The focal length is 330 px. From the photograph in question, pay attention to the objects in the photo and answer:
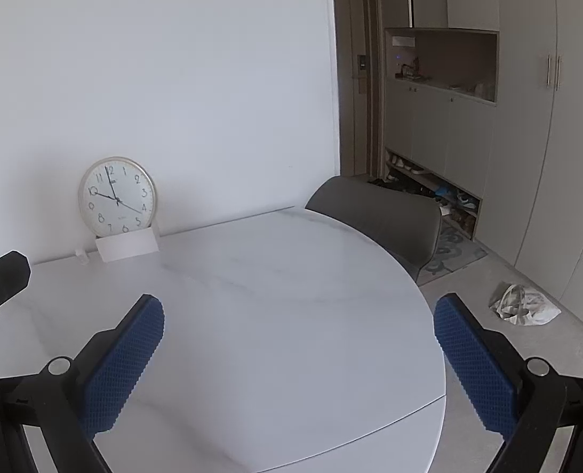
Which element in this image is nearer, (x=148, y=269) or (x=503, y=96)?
(x=148, y=269)

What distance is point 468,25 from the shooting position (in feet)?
4.94

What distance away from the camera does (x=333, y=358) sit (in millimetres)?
606

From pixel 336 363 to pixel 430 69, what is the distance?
100.77 inches

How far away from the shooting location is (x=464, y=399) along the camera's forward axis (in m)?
1.15

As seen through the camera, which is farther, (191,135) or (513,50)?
(513,50)

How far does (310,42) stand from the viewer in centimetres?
88.4

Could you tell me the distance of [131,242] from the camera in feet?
2.99

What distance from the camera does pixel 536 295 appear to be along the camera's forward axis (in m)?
1.47

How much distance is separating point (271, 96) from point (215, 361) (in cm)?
75.2

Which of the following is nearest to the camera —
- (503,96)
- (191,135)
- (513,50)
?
(191,135)

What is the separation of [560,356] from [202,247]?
1.74m

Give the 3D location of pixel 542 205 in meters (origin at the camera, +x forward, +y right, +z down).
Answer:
(1.449, 1.402, -0.135)

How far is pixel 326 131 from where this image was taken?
106.7cm

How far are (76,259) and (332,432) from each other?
3.065 feet

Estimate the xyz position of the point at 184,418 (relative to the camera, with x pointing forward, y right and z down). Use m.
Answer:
(0.503, -0.190, 0.330)

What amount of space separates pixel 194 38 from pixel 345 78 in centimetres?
230.1

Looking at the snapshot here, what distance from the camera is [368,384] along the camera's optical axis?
0.55m

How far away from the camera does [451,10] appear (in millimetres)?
1567

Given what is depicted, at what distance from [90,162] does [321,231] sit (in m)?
0.74

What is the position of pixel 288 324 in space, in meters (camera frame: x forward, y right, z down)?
(0.692, -0.006, 0.190)

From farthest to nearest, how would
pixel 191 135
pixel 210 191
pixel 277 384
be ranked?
pixel 210 191 > pixel 191 135 > pixel 277 384

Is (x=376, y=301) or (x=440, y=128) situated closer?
(x=376, y=301)
